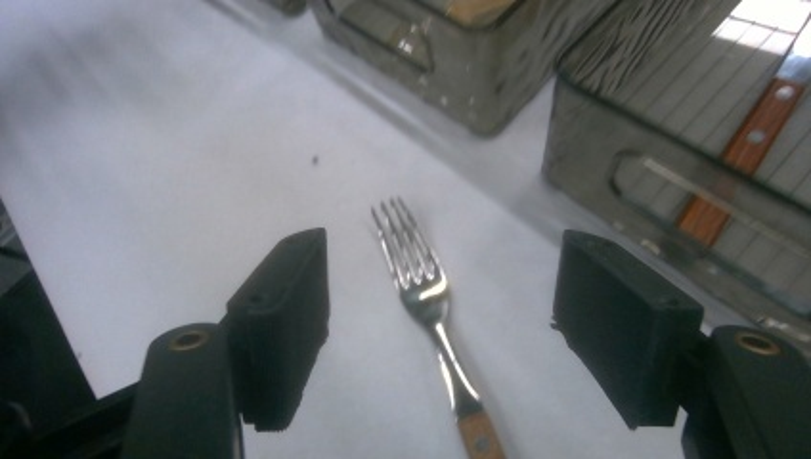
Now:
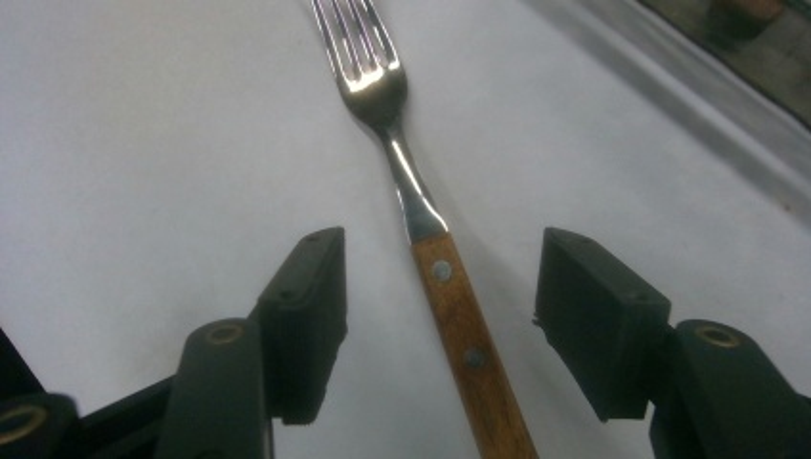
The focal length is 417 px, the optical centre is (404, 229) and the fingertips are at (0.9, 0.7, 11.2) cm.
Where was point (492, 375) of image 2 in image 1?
out of view
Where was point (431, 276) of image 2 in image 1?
[473, 447]
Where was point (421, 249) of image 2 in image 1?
[465, 425]
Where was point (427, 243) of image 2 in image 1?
[469, 420]
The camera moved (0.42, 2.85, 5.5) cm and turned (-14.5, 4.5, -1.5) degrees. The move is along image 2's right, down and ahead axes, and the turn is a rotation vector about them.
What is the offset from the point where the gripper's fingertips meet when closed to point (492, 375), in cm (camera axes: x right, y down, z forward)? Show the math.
Same point in image 1: out of view, so can't triangulate
Depth by eye ~ 12.1 cm
Right of the camera = (x - centre x) * depth / focal length = (492 - 404) * 12.1 / 417 = 2.6 cm
Down from the camera = (y - centre y) * depth / focal length = (375 - 229) * 12.1 / 417 = 4.2 cm
Offset = (right, down, depth) - fingertips = (2.6, 4.2, 12.1) - (0.9, 0.7, 11.2) = (1.7, 3.5, 0.9) cm
Between the fingers? no
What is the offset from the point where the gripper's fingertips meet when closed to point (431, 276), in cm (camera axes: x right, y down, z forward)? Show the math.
Same point in image 1: (473, 447)
Lens distortion: small
Corrected for the turn = (473, 447) rotated by (14.5, -4.5, 1.5) degrees = (431, 326)
Shift in y = 326 - 276 = 50 px
Pixels from centre = 326 - 229 = 97 px
Depth = (focal length * move down - pixels from centre * move ahead) / shift = (417 * 2.85 - 97 * 5.5) / 50 = (1188.45 - 533.5) / 50 = 654.95 / 50 = 13.1 cm
Right of the camera = (x - centre x) * depth / focal length = (431 - 404) * 13.1 / 417 = 0.8 cm
Down from the camera = (y - centre y) * depth / focal length = (276 - 229) * 13.1 / 417 = 1.5 cm
Offset = (right, down, depth) - fingertips = (0.8, 1.5, 13.1) - (0.9, 0.7, 11.2) = (-0.1, 0.8, 1.9) cm
Between the fingers? no
